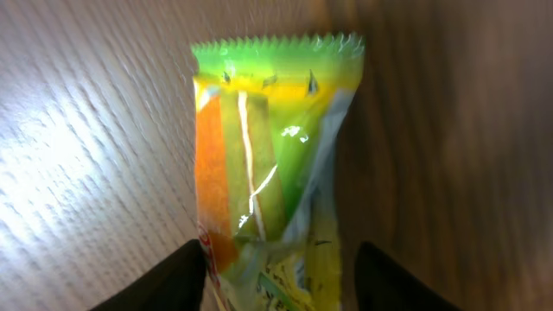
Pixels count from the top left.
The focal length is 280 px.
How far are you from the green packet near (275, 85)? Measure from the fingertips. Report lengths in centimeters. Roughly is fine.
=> Estimated at 6cm.
